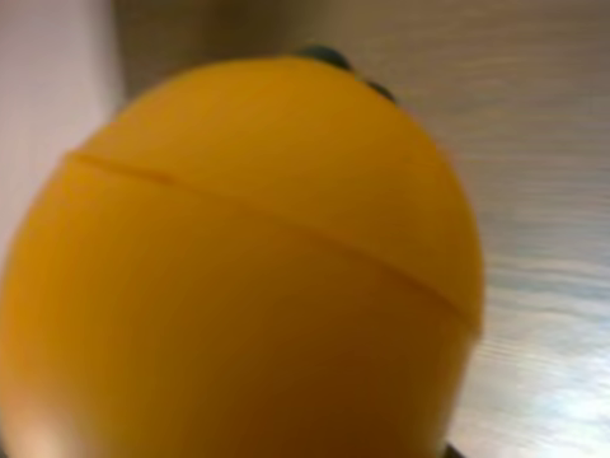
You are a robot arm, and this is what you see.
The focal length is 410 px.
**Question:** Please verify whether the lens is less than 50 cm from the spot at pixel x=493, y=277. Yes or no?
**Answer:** Yes

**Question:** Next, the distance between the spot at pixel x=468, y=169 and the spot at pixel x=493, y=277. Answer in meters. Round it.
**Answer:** I'd say 0.05 m.

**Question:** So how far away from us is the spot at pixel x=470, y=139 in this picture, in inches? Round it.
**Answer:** The depth is 7 in.

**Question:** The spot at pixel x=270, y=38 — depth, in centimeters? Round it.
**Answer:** About 19 cm from the camera.

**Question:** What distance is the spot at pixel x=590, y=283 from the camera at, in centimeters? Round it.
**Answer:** Around 18 cm.

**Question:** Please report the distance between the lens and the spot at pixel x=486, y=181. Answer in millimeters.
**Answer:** The spot at pixel x=486, y=181 sits about 179 mm away.

